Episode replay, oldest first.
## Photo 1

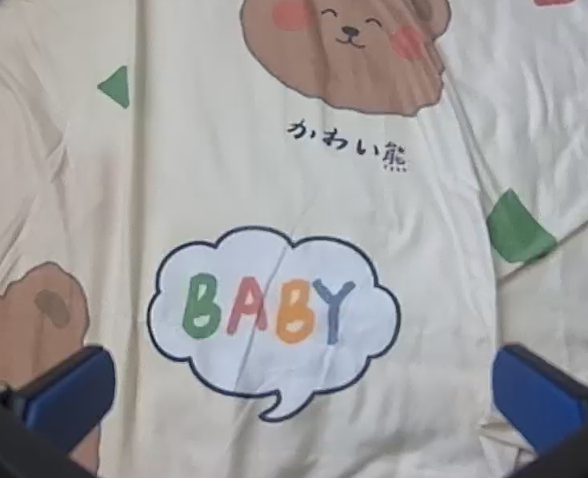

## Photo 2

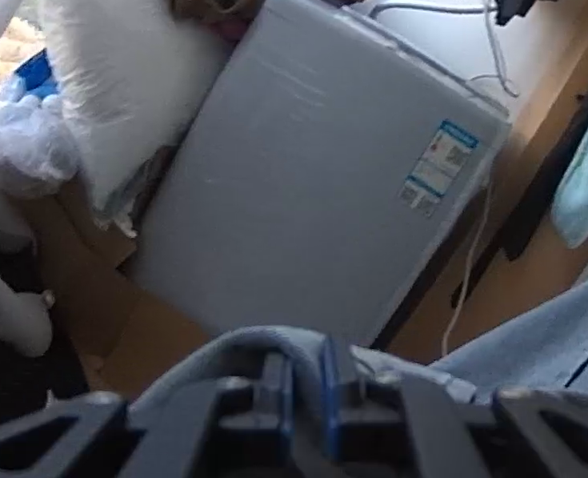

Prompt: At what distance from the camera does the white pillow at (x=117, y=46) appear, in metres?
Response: 0.837 m.

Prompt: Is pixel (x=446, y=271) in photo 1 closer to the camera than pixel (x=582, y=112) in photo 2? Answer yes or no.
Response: Yes.

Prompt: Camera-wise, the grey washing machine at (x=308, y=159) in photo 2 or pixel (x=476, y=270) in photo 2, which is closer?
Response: The grey washing machine at (x=308, y=159) in photo 2.

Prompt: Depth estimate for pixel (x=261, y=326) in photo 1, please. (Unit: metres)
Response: 0.426 m.

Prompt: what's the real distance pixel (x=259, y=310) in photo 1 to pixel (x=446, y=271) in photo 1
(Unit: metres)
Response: 0.145 m.

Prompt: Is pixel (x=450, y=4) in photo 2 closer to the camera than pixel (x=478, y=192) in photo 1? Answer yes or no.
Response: No.

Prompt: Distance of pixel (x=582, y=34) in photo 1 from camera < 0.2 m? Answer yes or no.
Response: No.

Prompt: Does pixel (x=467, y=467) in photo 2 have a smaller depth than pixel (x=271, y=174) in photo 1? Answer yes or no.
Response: Yes.

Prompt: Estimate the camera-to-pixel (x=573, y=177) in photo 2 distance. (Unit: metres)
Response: 1.001 m.

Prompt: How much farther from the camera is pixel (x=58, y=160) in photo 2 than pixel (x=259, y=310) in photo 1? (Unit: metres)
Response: 0.442 m.

